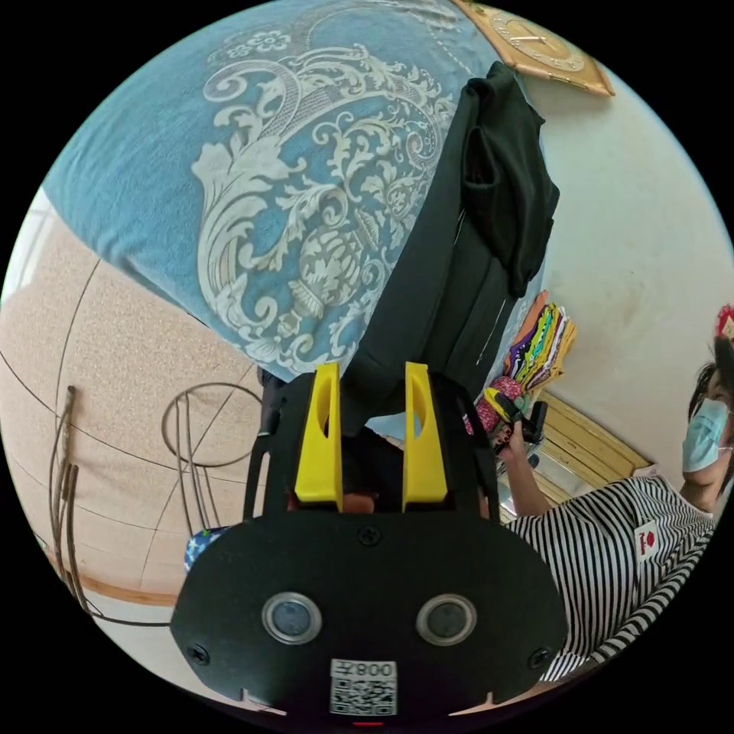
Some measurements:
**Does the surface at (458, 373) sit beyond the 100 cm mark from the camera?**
No.

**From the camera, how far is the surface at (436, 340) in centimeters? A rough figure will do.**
~55 cm.

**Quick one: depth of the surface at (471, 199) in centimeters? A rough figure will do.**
~35 cm.

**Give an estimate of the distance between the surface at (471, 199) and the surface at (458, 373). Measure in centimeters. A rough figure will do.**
~53 cm.

